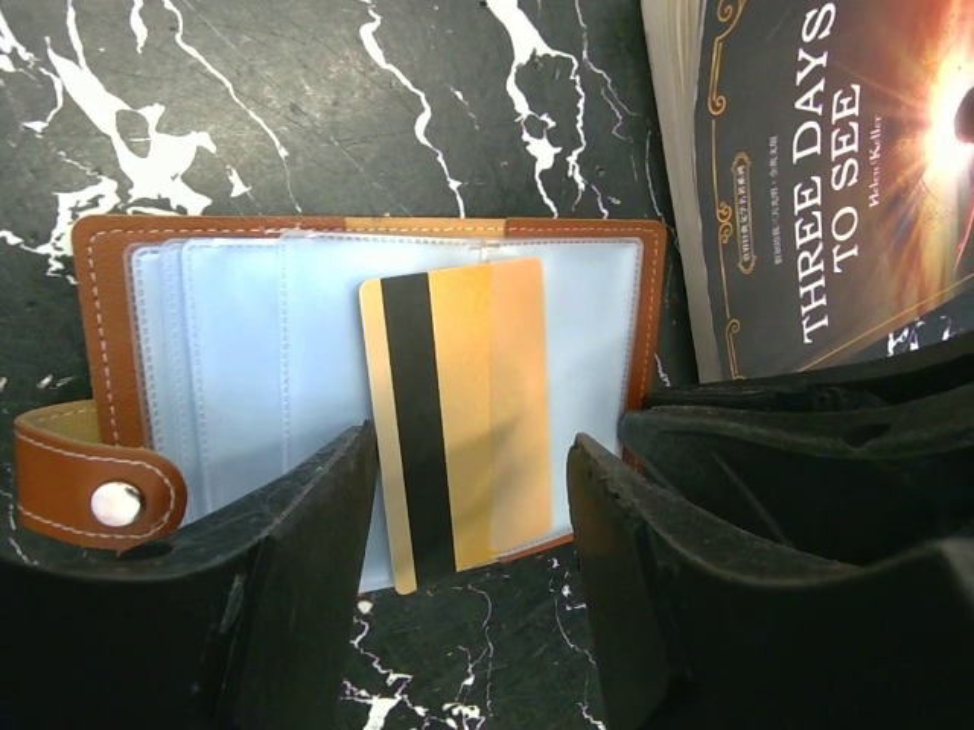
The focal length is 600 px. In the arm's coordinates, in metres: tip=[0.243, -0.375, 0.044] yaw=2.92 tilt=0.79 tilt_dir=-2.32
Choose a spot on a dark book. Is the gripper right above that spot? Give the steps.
Dark book: pixel (819, 151)
Going straight down, the gripper lands at: (446, 429)
Offset right in the image: about 0.138 m
Offset up in the image: about 0.081 m
Image right, in the arm's axes = (cos(yaw), sin(yaw)) = (cos(2.92), sin(2.92)) = (-0.976, 0.220)
Image up, in the arm's axes = (-sin(yaw), cos(yaw)) = (-0.220, -0.976)
Move = offset right * image right + offset up * image up = 0.138 * (-0.976, 0.220) + 0.081 * (-0.220, -0.976) = (-0.153, -0.049) m
Goal = tip + move = (0.243, -0.375) + (-0.153, -0.049) = (0.090, -0.424) m
Distance to move = sqrt((-0.153)^2 + (-0.049)^2) = 0.161 m
Lined up (within 0.02 m)? 0.161 >= 0.02, so no
